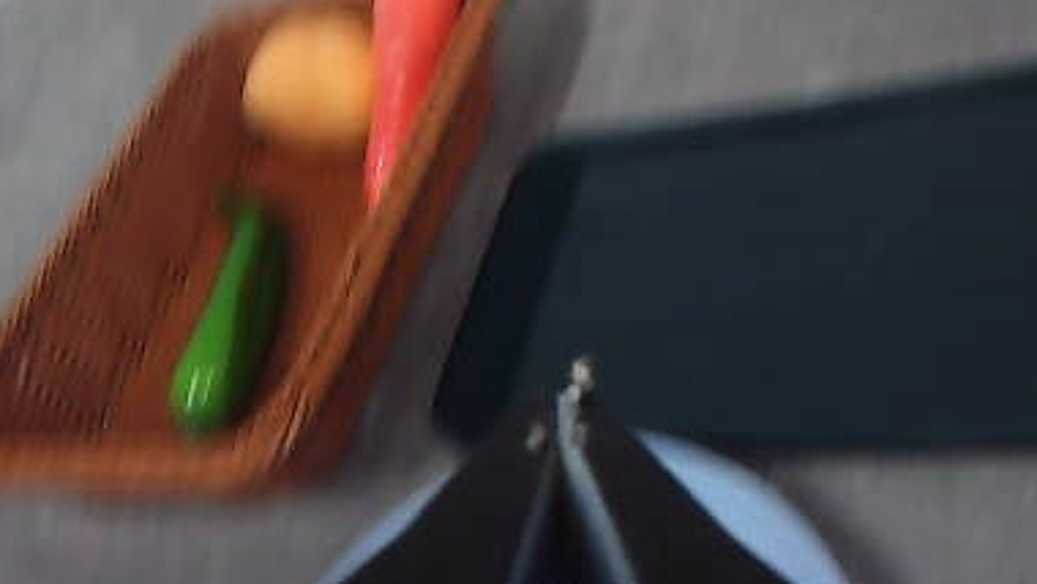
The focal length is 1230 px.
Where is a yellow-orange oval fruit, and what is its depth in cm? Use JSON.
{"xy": [309, 72], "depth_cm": 55.7}
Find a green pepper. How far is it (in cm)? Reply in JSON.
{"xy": [219, 367], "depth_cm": 47.9}
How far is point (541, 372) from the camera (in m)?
0.451
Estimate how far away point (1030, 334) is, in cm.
37.5
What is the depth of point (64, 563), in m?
0.499
